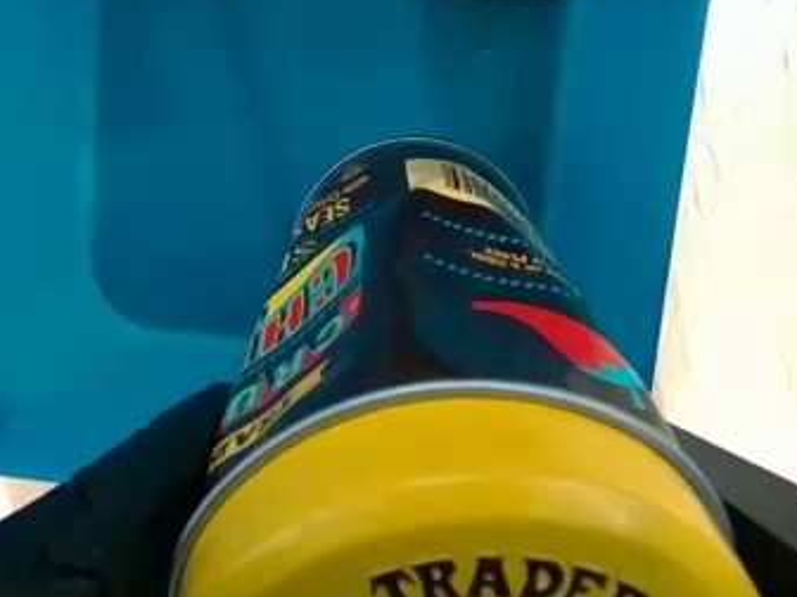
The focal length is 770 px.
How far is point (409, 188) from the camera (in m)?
0.108
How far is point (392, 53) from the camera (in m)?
0.171
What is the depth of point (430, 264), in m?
0.085
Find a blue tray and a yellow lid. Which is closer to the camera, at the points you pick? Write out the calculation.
Blue tray: at (157, 27), depth ≈ 17.5 cm
Yellow lid: at (463, 560), depth ≈ 5.4 cm
Depths: 5.4 < 17.5
Answer: yellow lid
